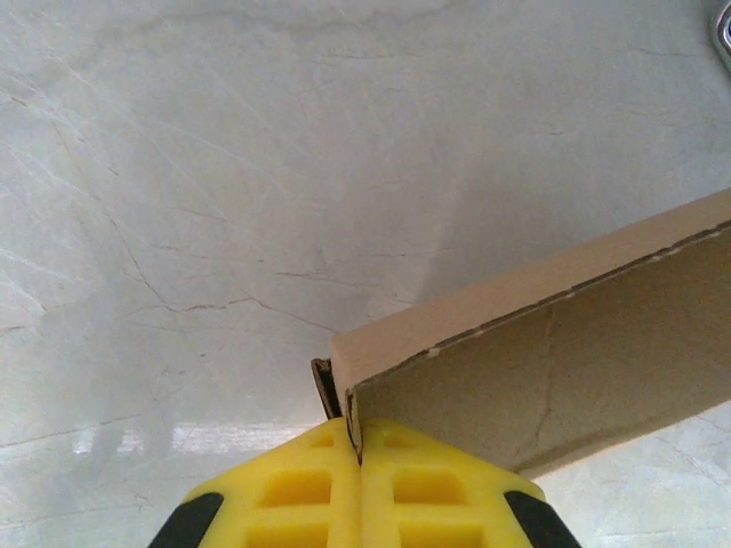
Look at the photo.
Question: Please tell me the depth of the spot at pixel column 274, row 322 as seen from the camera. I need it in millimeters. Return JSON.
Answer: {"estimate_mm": 206}

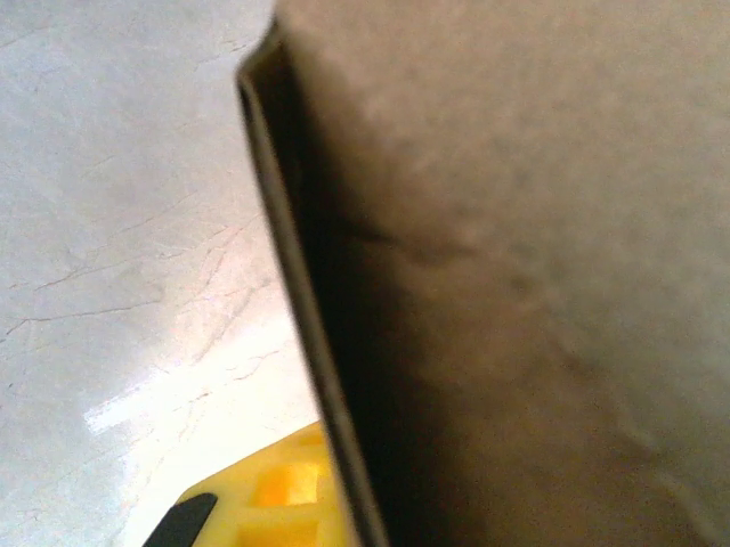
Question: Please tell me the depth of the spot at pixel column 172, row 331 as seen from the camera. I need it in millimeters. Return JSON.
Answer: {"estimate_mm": 252}

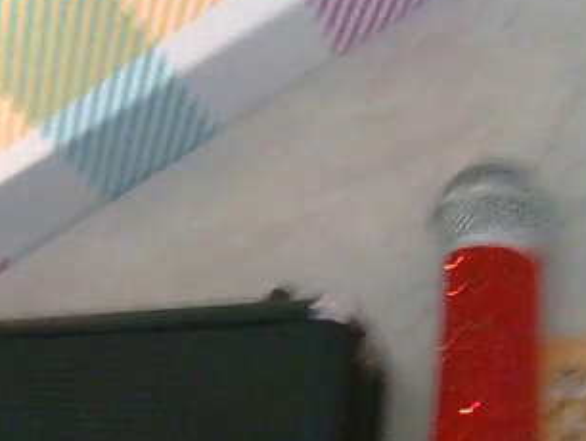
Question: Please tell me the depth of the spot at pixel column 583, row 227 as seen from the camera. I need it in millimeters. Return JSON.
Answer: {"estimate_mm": 354}

